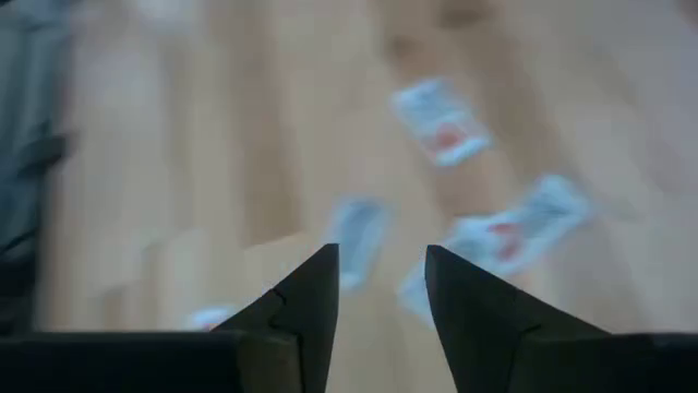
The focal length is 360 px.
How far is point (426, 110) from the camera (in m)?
0.236
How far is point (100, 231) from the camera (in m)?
0.284
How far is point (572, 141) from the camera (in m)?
0.207
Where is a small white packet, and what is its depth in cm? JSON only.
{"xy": [452, 135], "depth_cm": 22.7}
